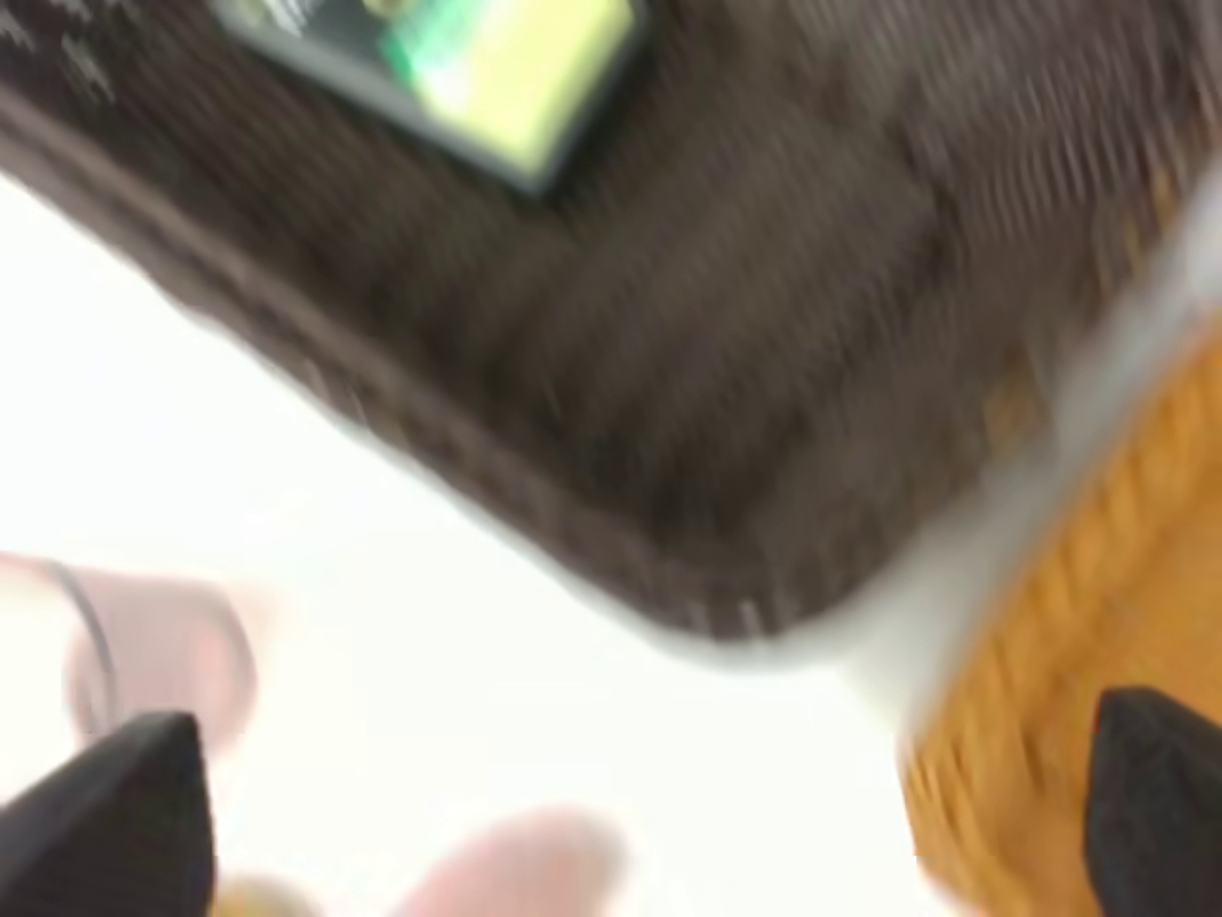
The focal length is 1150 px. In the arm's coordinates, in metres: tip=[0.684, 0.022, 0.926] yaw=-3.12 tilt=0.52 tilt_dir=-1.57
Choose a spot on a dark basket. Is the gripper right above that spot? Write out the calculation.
Dark basket: pixel (718, 367)
Going straight down, the gripper lands at: (618, 675)
Gap right in the picture ≈ 0.030 m
Gap up in the picture ≈ 0.086 m
Picture right, in the arm's axes = (cos(yaw), sin(yaw)) = (cos(-3.12), sin(-3.12)) = (-1.000, -0.022)
Picture up, in the arm's axes = (-sin(yaw), cos(yaw)) = (0.022, -1.000)
Move = gap right * picture right + gap up * picture up = 0.030 * (-1.000, -0.022) + 0.086 * (0.022, -1.000) = (-0.028, -0.087) m
New position = tip + move = (0.684, 0.022) + (-0.028, -0.087) = (0.656, -0.065) m
Length of the move = sqrt((-0.028)^2 + (-0.087)^2) = 0.091 m
Lined up (within 0.02 m)? 0.091 >= 0.02, so no
